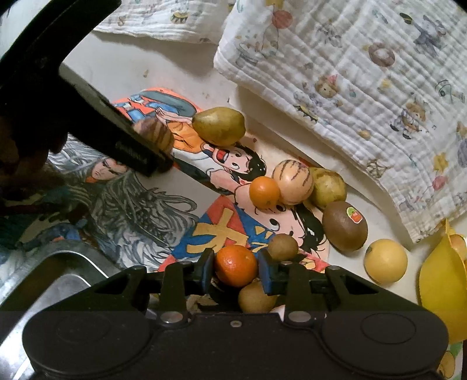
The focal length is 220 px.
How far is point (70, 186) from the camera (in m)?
0.16
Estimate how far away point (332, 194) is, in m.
0.26
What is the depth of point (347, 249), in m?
0.23
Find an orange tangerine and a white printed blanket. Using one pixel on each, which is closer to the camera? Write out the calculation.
Orange tangerine: pixel (235, 265), depth ≈ 14.0 cm
White printed blanket: pixel (350, 88), depth ≈ 21.9 cm
Comparison: 14.0 < 21.9
Answer: orange tangerine
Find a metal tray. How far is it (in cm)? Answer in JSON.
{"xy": [58, 281], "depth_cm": 10.8}
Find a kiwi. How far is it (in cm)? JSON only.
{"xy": [345, 226], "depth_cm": 21.9}
